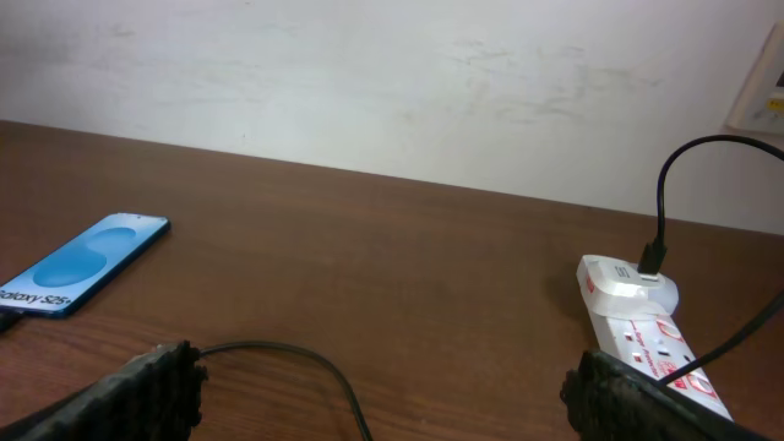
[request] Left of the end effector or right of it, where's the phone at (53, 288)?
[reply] It's left for the phone at (53, 288).
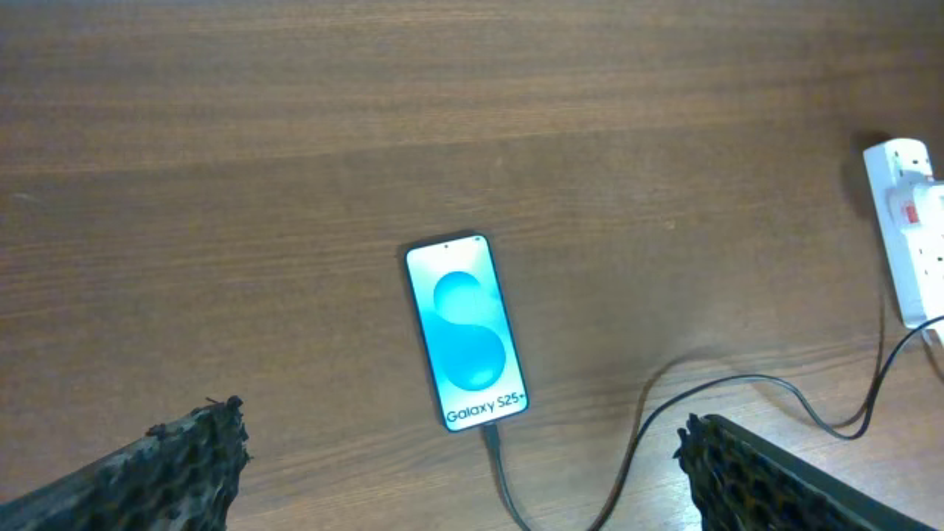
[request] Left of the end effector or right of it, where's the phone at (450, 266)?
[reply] It's left for the phone at (450, 266).
